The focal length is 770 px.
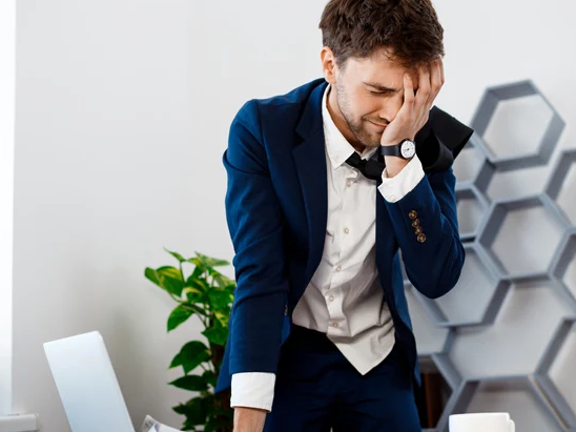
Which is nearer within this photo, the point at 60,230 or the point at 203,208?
the point at 60,230

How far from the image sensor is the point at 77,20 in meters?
2.50

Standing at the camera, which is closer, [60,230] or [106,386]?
[106,386]

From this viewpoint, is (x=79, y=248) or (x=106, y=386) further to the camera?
(x=79, y=248)

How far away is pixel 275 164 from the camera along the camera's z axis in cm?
146

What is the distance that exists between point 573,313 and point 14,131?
1.70 meters

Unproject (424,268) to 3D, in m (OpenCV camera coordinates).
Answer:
(0.25, 0.10, 1.43)

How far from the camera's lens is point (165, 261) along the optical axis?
284cm

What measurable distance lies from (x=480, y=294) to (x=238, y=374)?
4.57 feet

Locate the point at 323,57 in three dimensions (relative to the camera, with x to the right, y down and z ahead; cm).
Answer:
(7, -31, 151)

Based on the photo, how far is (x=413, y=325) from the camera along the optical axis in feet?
8.39

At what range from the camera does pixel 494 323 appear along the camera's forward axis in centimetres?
244

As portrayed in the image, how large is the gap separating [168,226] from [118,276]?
40cm

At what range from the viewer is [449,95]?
2.62m

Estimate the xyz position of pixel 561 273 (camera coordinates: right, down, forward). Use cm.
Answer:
(82, 17, 232)

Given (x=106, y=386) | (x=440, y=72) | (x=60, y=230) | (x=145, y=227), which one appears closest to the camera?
(x=106, y=386)

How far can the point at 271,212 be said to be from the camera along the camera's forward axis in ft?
4.74

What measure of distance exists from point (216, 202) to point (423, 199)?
172 centimetres

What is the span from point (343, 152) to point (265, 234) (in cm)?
24

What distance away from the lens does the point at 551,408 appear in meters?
2.24

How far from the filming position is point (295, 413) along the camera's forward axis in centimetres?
143

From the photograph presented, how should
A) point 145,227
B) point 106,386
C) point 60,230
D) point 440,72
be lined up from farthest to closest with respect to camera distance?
1. point 145,227
2. point 60,230
3. point 440,72
4. point 106,386

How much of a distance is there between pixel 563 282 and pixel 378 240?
3.60ft
